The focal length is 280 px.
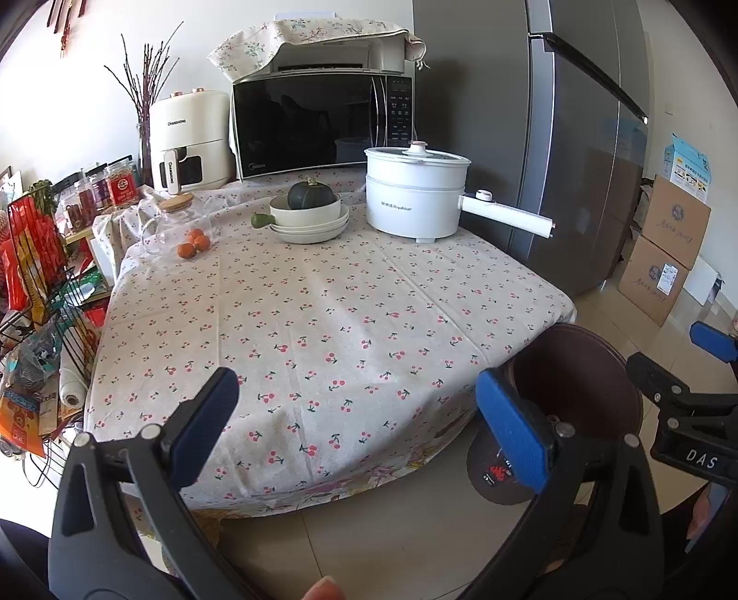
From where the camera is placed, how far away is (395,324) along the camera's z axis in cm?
36.1

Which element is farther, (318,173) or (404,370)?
(318,173)

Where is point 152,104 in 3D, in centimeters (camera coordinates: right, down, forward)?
(-65.0, -59.2, 57.4)

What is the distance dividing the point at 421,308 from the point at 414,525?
400mm

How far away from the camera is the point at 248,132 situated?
0.544 meters

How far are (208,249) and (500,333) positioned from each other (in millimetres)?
586

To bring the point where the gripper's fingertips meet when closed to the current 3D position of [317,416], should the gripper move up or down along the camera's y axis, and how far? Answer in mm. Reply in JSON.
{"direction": "down", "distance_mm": 88}

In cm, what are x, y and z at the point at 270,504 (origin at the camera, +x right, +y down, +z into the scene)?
(-11.2, 28.0, 28.1)

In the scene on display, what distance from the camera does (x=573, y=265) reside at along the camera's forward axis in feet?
2.335

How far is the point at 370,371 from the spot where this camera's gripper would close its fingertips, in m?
0.178

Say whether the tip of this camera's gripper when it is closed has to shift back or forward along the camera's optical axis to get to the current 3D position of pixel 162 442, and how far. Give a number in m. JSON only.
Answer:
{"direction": "back", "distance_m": 0.073}

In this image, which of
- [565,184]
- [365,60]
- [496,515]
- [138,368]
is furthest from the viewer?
[365,60]

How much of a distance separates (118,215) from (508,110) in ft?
3.466

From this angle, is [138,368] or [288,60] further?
[288,60]

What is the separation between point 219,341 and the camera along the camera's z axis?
346mm

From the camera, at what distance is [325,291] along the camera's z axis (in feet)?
1.413

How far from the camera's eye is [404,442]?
31.5cm

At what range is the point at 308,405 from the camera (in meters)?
0.259

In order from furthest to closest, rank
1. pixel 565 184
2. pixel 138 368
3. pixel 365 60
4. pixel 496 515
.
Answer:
pixel 365 60 → pixel 565 184 → pixel 496 515 → pixel 138 368

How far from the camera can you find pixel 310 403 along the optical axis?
26.0 cm

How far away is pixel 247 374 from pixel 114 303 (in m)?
0.363

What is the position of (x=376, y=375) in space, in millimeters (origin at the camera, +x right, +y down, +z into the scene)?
(21, 91, 293)

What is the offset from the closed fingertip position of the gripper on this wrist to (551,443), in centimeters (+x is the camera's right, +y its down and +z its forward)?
(5.5, 0.9, -7.3)

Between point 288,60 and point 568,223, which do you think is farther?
point 568,223

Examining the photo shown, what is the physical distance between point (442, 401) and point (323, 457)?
14.1 centimetres

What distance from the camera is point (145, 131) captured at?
2.000 ft

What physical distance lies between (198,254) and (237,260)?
0.375 feet
